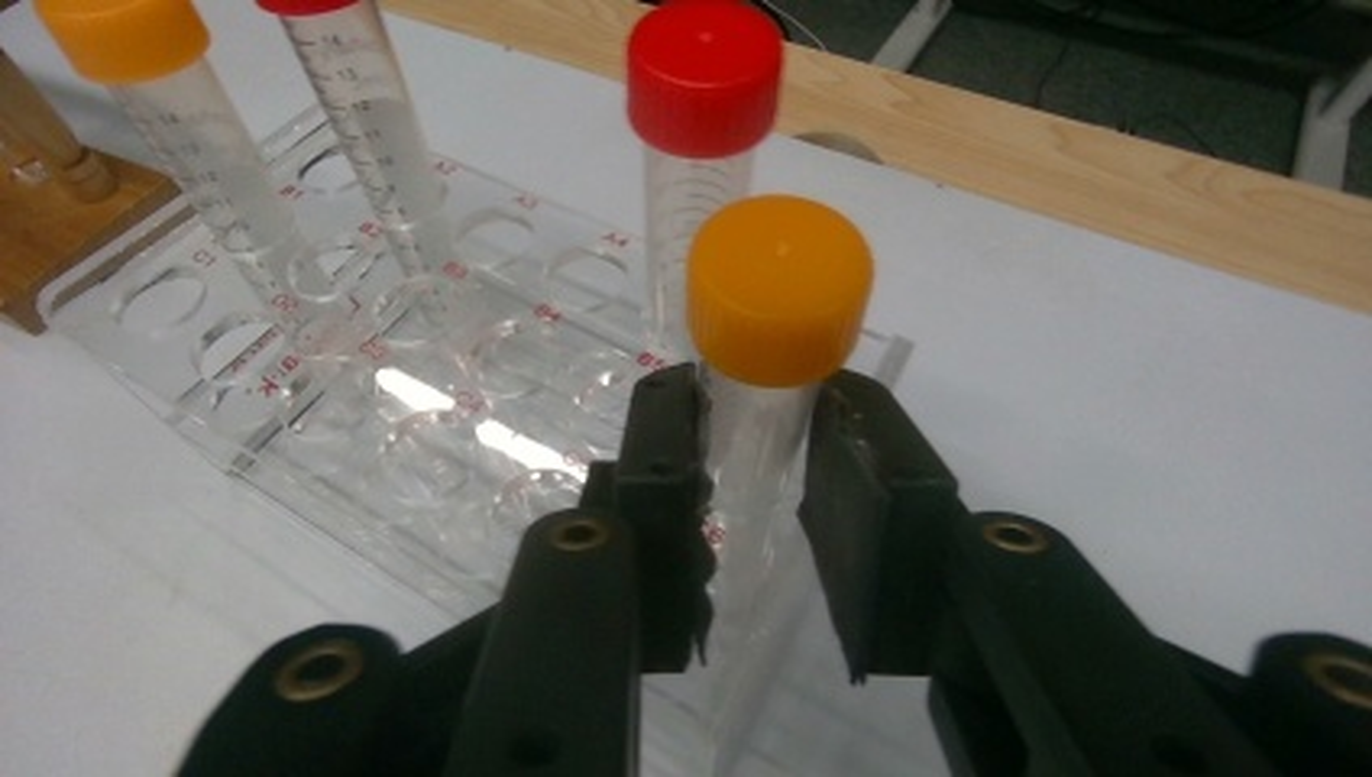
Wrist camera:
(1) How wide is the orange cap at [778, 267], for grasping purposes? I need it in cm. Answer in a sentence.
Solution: The physical width of the orange cap at [778, 267] comes out to 1.6 cm.
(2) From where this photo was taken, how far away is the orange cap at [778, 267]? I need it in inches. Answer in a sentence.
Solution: Relative to the camera, the orange cap at [778, 267] sits at a depth of 2.5 in.
